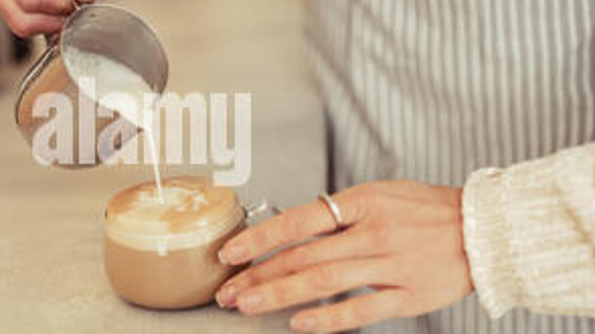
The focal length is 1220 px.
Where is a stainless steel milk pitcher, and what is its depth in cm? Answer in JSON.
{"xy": [57, 77], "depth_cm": 76.4}
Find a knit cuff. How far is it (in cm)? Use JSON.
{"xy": [490, 241], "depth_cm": 72.8}
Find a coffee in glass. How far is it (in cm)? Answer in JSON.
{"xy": [171, 241], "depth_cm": 73.1}
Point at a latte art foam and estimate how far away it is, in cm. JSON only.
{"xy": [173, 215], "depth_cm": 74.3}
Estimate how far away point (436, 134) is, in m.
1.000
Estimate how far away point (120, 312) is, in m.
0.760
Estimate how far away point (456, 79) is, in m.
0.965
